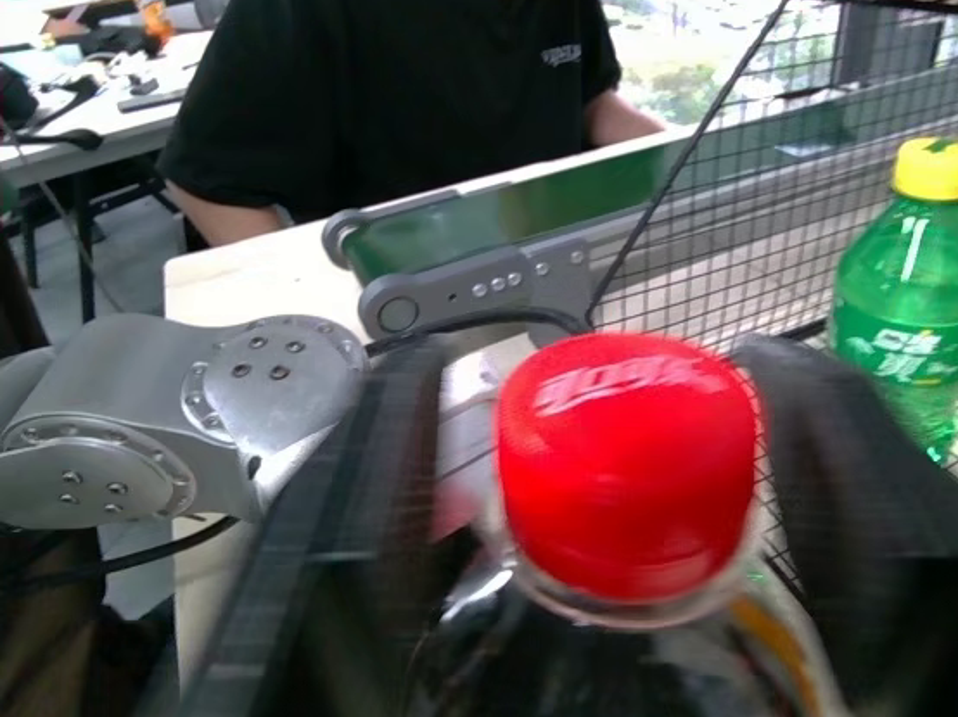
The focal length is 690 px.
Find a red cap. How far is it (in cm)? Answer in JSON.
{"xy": [626, 456], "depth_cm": 7.0}
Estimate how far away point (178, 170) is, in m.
0.723
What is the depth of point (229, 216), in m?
0.743
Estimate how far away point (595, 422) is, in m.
0.072
